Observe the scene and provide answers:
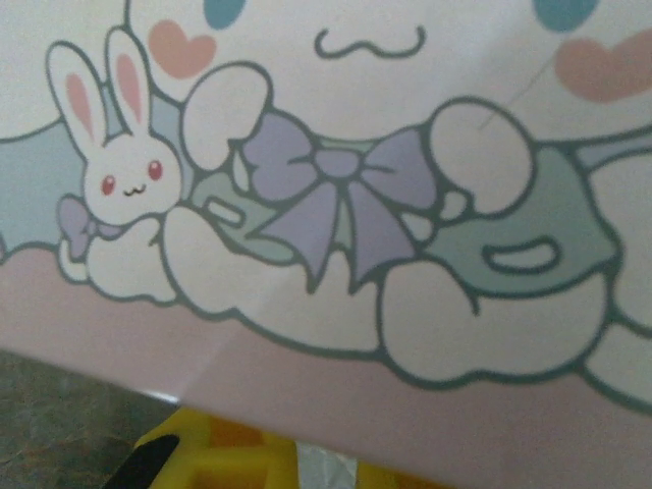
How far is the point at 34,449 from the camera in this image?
17.1 cm

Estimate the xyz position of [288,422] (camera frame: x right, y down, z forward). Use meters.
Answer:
(-0.006, 0.026, 0.056)

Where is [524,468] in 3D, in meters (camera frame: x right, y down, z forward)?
(0.024, 0.028, 0.049)

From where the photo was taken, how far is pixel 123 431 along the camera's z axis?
0.157 metres

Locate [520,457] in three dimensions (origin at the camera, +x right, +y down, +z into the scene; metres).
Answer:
(0.024, 0.027, 0.049)

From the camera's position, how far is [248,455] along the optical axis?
0.059 meters

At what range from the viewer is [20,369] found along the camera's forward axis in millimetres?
172

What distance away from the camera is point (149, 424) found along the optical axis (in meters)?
0.153

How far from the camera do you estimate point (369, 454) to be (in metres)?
0.054

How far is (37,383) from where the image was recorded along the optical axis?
0.556 feet

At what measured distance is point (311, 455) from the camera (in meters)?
0.135

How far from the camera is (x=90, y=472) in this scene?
16.3cm
